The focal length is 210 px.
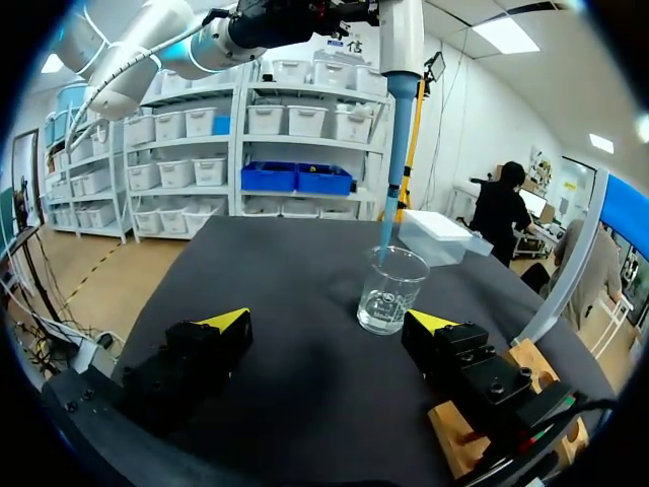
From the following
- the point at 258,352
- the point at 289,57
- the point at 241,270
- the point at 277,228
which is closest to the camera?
the point at 258,352

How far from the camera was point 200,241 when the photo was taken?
1.149ft

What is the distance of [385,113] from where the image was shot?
1.689 meters

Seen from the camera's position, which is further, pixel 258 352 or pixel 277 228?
pixel 277 228

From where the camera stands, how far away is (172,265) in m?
0.273

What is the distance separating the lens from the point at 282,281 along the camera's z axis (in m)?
0.286

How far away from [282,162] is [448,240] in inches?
75.11

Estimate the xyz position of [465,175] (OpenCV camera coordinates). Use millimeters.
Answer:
(1818, -826, 2339)

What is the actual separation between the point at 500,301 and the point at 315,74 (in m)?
1.735

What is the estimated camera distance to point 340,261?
1.147ft

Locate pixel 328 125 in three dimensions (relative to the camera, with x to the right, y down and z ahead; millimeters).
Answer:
(-8, -950, 1646)

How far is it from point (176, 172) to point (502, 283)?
79.89 inches

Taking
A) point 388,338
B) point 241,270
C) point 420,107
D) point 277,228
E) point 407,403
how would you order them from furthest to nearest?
point 420,107 → point 277,228 → point 241,270 → point 388,338 → point 407,403

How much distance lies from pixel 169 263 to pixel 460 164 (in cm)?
333.5

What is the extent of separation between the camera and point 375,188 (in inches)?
72.00

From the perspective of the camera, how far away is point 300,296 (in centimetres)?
26.2

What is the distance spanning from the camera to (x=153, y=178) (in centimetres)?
140.6

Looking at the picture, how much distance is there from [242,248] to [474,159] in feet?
9.924

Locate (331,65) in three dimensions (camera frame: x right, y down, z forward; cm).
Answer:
(1.6, -130.6, 124.4)

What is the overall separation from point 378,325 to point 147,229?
2212 millimetres

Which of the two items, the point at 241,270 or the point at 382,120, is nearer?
the point at 241,270

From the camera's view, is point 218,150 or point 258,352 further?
point 218,150

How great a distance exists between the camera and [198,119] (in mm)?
1268
